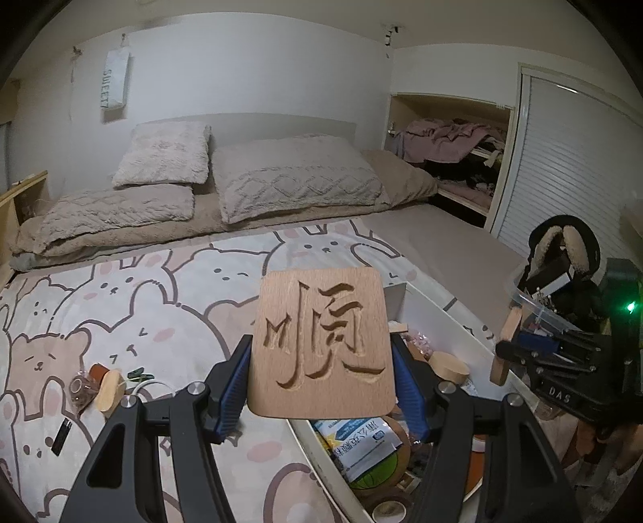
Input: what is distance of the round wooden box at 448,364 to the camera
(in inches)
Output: roughly 11.8 inches
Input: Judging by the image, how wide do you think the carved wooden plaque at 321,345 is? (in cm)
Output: roughly 6.0 centimeters
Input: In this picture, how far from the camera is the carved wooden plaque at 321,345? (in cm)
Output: roughly 10.3 centimeters
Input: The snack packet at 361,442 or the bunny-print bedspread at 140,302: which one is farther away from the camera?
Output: the bunny-print bedspread
